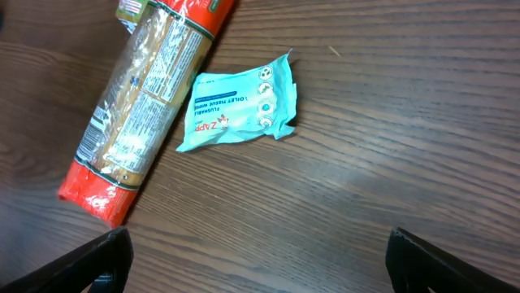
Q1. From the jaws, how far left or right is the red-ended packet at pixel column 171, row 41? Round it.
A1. left: 9 cm

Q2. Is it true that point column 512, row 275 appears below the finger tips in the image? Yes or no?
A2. yes

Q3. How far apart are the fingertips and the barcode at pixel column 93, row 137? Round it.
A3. ~25 cm

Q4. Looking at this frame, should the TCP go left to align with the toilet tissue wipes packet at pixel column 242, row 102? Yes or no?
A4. yes

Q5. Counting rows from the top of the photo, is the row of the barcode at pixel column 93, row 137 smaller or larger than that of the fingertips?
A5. smaller

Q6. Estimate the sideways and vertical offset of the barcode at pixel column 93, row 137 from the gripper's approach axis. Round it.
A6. left: 17 cm, then down: 4 cm

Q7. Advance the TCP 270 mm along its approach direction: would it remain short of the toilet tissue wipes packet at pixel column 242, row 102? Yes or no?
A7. no

